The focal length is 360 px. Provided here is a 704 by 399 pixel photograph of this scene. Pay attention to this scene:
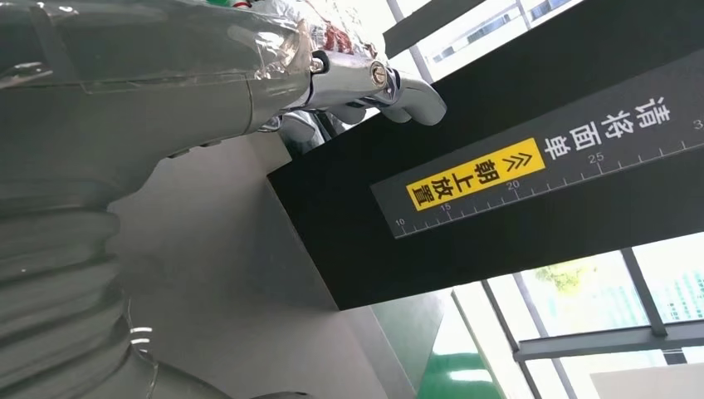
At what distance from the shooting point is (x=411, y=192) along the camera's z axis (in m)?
0.273

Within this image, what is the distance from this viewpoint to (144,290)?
20.7cm

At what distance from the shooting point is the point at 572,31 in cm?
19.8

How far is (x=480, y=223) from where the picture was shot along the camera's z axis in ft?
0.842

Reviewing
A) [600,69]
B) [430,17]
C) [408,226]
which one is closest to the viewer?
[600,69]

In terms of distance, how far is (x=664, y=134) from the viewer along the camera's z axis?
194 mm

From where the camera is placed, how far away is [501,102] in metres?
0.225

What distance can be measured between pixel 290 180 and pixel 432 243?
0.136 m

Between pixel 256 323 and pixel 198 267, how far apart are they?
0.202 ft

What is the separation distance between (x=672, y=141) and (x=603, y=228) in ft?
0.196

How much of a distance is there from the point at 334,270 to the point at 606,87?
245 millimetres

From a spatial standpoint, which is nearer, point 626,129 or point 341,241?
point 626,129

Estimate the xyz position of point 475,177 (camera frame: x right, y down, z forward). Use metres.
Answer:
(0.084, -0.017, 0.248)

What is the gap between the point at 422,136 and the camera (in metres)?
0.255

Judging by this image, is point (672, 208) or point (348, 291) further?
point (348, 291)

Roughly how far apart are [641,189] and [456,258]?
123 mm

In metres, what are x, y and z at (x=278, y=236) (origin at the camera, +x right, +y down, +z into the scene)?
(-0.067, 0.030, 0.315)

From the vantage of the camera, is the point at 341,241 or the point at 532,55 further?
the point at 341,241

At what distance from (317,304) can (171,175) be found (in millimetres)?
167

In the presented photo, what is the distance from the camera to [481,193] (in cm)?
24.9

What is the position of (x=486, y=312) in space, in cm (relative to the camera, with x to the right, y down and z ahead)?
(83.6, 69.9, 226.0)

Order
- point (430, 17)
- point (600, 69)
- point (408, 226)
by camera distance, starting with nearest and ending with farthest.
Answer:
1. point (600, 69)
2. point (408, 226)
3. point (430, 17)

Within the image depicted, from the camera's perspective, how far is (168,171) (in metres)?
0.246
